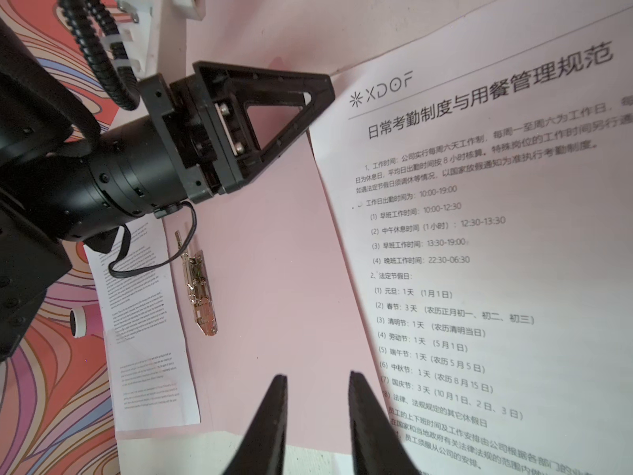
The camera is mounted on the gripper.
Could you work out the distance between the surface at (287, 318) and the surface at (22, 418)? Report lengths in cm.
71.7 cm.
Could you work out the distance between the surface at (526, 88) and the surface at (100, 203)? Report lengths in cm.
24.9 cm.
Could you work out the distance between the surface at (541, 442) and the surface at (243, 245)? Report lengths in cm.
25.6 cm.
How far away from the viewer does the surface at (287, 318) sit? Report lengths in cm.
24.4 cm.
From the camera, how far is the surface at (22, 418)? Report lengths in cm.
54.6 cm.
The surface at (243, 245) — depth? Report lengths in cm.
28.1 cm.
